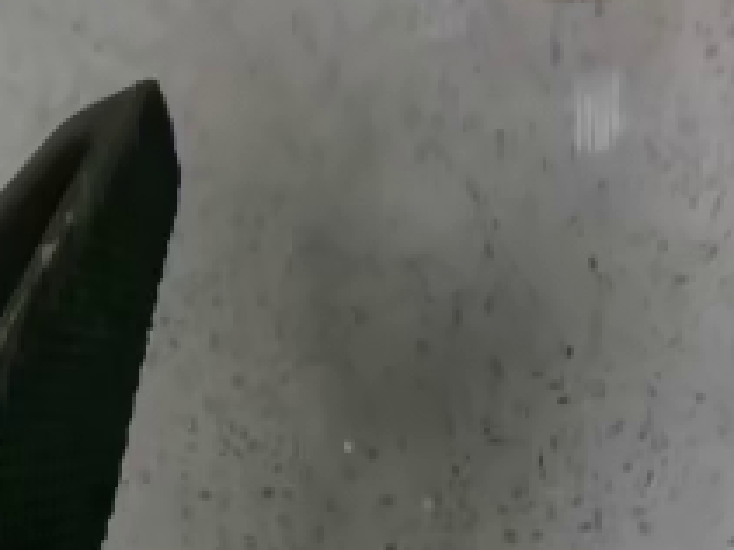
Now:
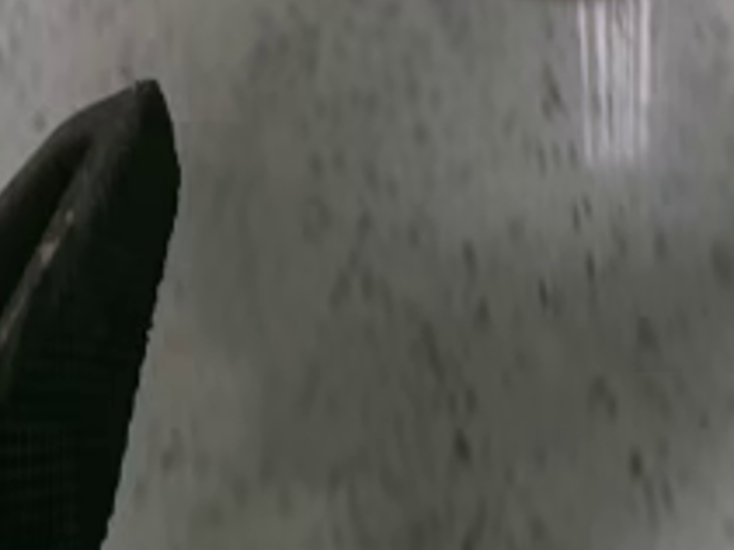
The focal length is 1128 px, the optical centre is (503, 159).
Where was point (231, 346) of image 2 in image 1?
[353, 192]
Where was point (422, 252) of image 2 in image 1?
[472, 144]
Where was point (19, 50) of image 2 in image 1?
[229, 17]
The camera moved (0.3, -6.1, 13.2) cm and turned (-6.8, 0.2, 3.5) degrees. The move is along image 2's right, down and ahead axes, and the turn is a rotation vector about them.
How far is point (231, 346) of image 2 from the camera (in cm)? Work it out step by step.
In image 1: (353, 192)
Lens distortion: small
With the camera's turn undone = (353, 192) rotated by (6.8, -0.2, -3.5) degrees = (347, 67)
Disparity in y = 67 − 346 = -279 px
Pixels from centre = 67 − 159 = -92 px
Depth = (focal length × move down − pixels from centre × move ahead) / disparity = (1128 × (-6.1) − (-92) × 13.2) / (-279) = (-6880.8 − (-1214.4)) / (-279) = -5666.4 / (-279) = 20.3 cm
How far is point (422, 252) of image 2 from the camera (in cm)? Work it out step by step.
In image 1: (472, 144)
Lens distortion: small
With the camera's turn undone = (472, 144) rotated by (6.8, -0.2, -3.5) degrees = (463, 11)
Disparity in y = 11 − 252 = -241 px
Pixels from centre = 11 − 159 = -148 px
Depth = (focal length × move down − pixels from centre × move ahead) / disparity = (1128 × (-6.1) − (-148) × 13.2) / (-241) = (-6880.8 − (-1953.6)) / (-241) = -4927.2 / (-241) = 20.4 cm
